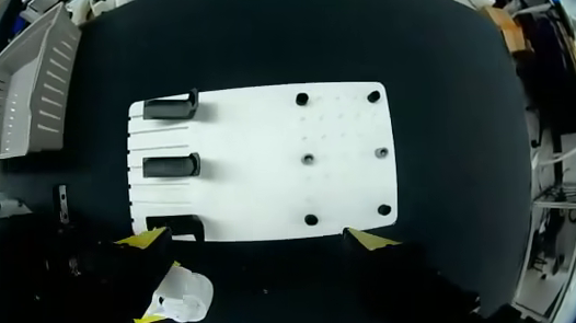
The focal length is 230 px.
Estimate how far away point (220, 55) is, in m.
0.252
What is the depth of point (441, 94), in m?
0.227
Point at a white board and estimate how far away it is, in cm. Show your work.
Location: (256, 189)
Endpoints: (255, 88), (267, 239)
Apparent span = sqrt((267 - 255)^2 + (239 - 88)^2) = 151 px
True span: about 15.6 cm
Depth = focal length * true span / apparent span = 230 * 15.6 / 151 = 23.8 cm
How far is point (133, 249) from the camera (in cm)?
7.8
